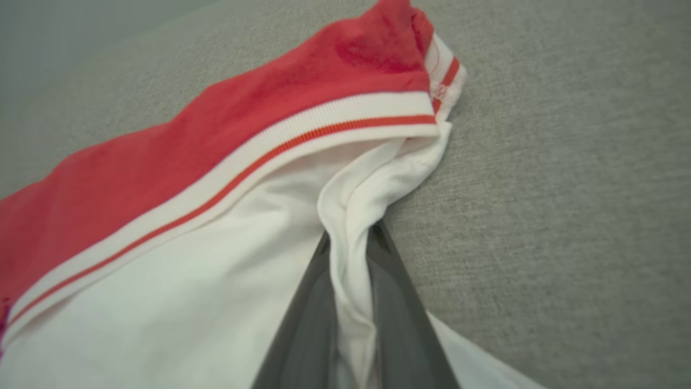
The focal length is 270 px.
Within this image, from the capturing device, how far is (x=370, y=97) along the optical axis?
9.2 centimetres

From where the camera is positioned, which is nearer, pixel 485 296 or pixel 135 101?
pixel 485 296

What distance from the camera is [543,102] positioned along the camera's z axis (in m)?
0.097

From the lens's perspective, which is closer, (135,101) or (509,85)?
(509,85)

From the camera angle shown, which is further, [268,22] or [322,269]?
[268,22]

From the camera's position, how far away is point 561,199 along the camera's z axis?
81 mm

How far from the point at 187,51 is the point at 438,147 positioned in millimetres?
208

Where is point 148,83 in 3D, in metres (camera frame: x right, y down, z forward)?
(-0.143, -0.080, 0.189)

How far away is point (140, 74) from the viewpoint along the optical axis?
0.662 ft

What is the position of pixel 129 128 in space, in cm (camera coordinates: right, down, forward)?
(-13.5, -4.1, 16.2)

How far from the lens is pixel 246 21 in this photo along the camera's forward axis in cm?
19.6

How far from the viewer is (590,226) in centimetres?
7.6

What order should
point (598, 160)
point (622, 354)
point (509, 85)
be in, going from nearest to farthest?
1. point (622, 354)
2. point (598, 160)
3. point (509, 85)

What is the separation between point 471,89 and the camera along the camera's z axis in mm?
108

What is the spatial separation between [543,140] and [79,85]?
36.4 centimetres

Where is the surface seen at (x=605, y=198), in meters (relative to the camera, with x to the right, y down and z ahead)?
(0.079, 0.001, 0.078)

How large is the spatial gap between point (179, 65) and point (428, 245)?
0.211 meters

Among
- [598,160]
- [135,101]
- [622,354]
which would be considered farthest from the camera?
[135,101]

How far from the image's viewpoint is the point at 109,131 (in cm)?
16.8

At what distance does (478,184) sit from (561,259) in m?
0.031

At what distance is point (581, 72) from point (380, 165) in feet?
0.290

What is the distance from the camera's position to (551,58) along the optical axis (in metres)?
0.105
